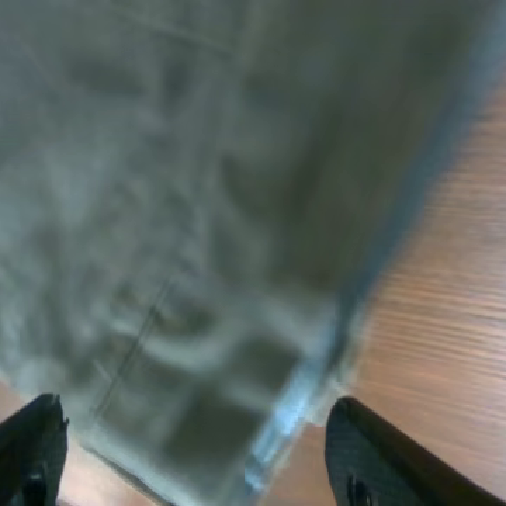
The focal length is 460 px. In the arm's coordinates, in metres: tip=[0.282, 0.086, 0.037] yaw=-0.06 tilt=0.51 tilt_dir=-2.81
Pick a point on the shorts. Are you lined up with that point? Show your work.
Shorts: pixel (101, 183)
Spot straight below the gripper: (272, 290)
Offset right in the image ≈ -0.055 m
Offset up in the image ≈ 0.022 m
Image right, in the arm's axes = (cos(yaw), sin(yaw)) = (cos(-0.06), sin(-0.06)) = (0.998, -0.060)
Image up, in the arm's axes = (-sin(yaw), cos(yaw)) = (0.060, 0.998)
Move = offset right × image right + offset up × image up = -0.055 × (0.998, -0.060) + 0.022 × (0.060, 0.998) = (-0.054, 0.025) m
New position = tip + move = (0.282, 0.086) + (-0.054, 0.025) = (0.228, 0.111) m
Distance to move = √((-0.054)² + 0.025²) = 0.060 m
Lined up (within 0.02 m)? 0.060 ≥ 0.02, so no
